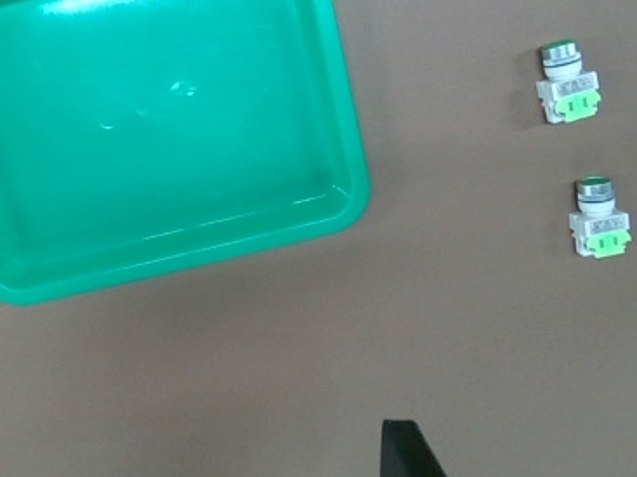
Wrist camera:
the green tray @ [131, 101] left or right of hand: left
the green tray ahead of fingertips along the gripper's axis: 40 cm
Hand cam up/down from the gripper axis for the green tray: up
